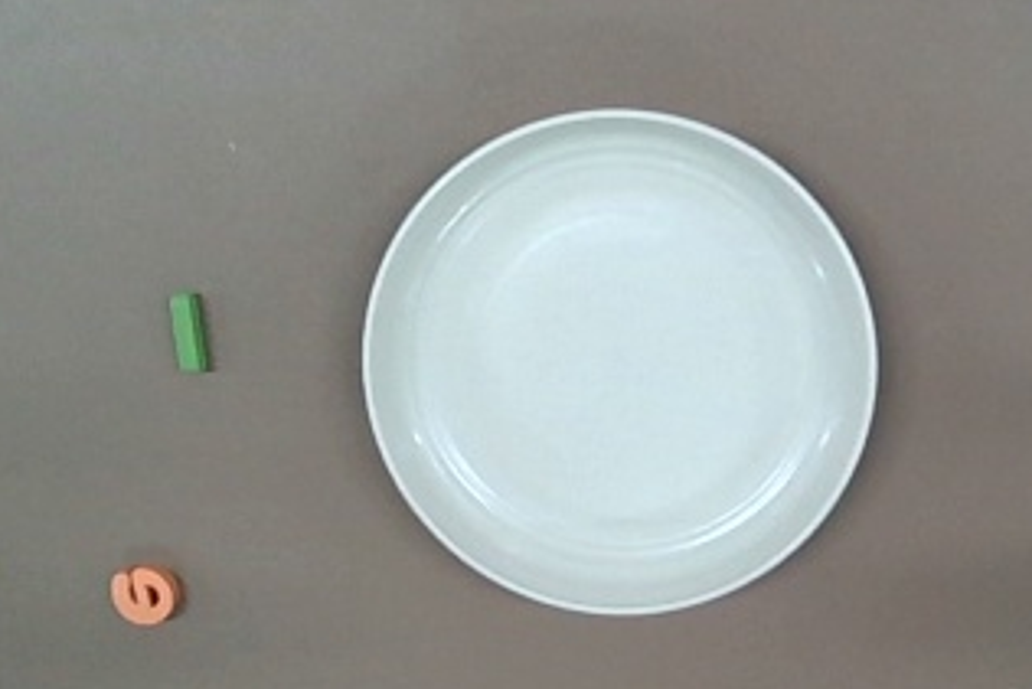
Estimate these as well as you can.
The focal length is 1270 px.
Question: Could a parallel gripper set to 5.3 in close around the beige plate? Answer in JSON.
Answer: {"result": false}

